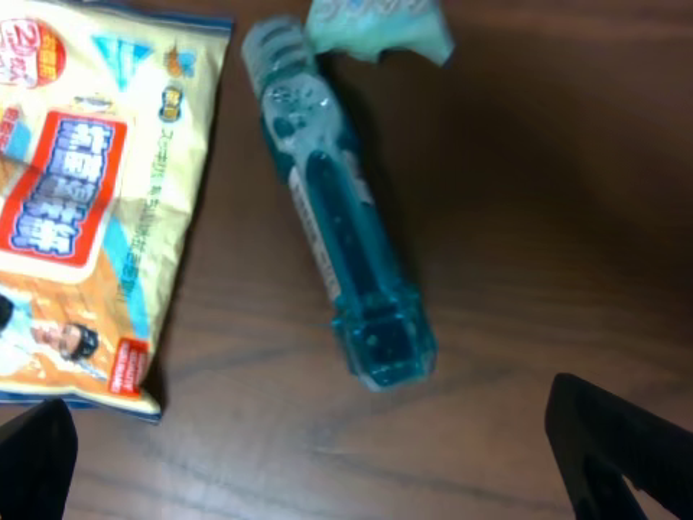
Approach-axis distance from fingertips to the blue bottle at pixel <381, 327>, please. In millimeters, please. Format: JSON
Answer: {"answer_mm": 80}
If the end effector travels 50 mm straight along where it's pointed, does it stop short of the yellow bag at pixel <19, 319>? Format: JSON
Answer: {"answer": true}
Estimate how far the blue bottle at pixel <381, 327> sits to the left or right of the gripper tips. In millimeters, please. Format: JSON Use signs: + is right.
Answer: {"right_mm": 32}
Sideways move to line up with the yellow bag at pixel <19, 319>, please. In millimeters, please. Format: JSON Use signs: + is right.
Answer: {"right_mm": -125}
